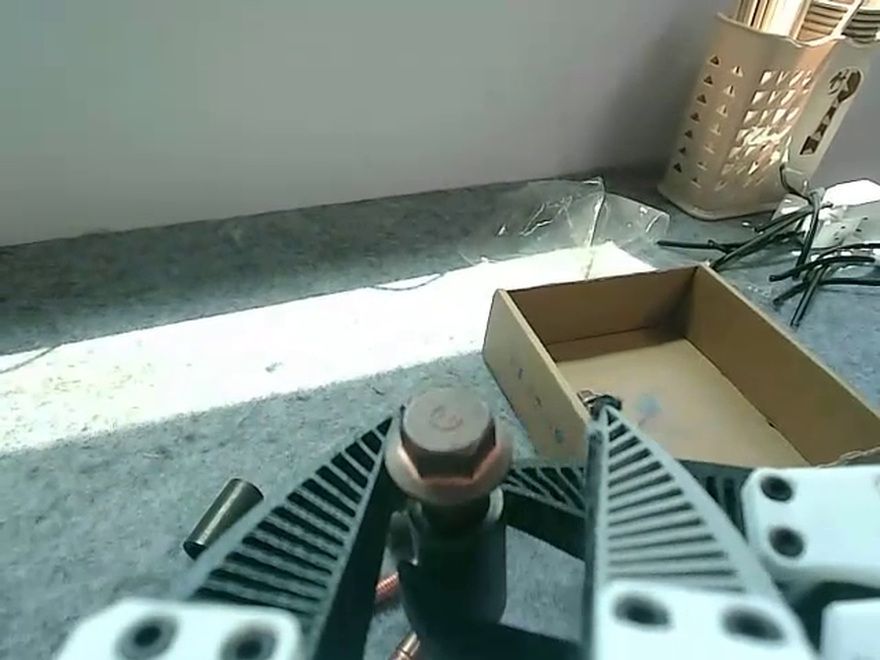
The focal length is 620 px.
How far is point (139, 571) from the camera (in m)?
0.253
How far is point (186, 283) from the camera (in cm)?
40.6
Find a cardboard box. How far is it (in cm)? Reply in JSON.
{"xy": [719, 385], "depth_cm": 38.2}
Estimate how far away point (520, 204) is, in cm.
52.9
